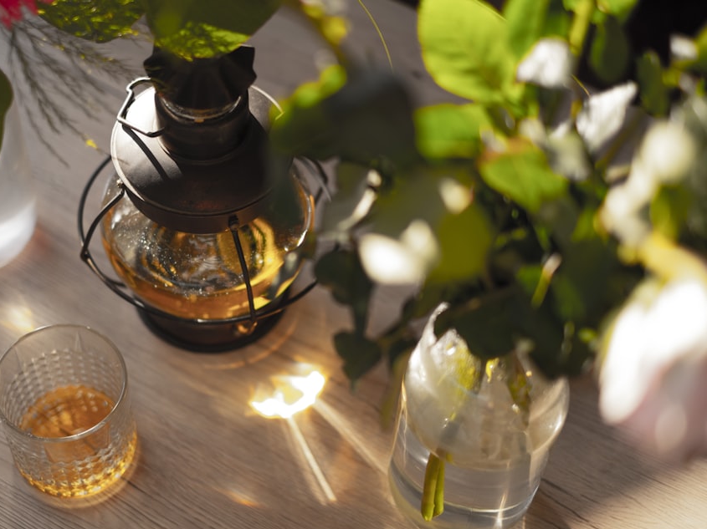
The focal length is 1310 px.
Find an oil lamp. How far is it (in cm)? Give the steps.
Position in the image: (202, 204)
Edge pixels: (189, 61), (214, 349)
Apparent span = sqrt((214 - 189)^2 + (349 - 61)^2) = 289 px
Real span: about 19.2 cm
Distance from the camera = focal length * real span / apparent span = 1310 * 19.2 / 289 = 87.0 cm
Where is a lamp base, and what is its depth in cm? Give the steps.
Position in the image: (209, 333)
Edge pixels: (144, 322), (268, 331)
Apparent span = sqrt((268 - 144)^2 + (331 - 322)^2) = 124 px
Real span: about 9.3 cm
Distance from the camera = focal length * real span / apparent span = 1310 * 9.3 / 124 = 98.3 cm
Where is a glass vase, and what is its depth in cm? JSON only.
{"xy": [470, 440], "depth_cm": 82.0}
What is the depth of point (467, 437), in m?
0.820
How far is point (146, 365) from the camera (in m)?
0.978
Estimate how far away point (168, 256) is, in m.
0.921
